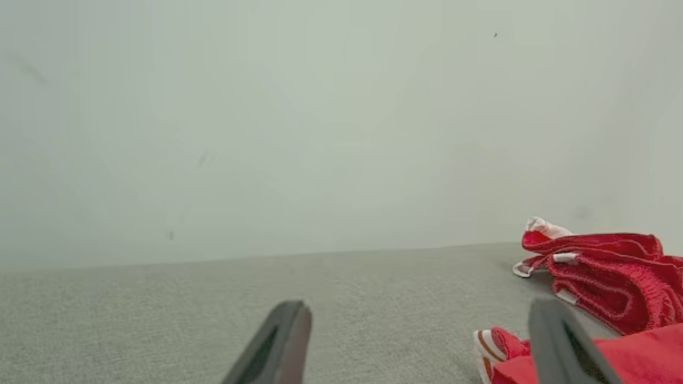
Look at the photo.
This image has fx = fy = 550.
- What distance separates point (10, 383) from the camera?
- Approximately 25.5 cm.
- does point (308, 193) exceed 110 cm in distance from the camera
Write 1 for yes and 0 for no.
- 0
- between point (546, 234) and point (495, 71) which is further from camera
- Point (495, 71).
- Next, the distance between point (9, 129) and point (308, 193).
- Approximately 32.2 cm.
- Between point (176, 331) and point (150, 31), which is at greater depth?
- Point (150, 31).
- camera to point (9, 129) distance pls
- Approximately 54.1 cm.
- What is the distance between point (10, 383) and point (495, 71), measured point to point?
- Approximately 69.2 cm.
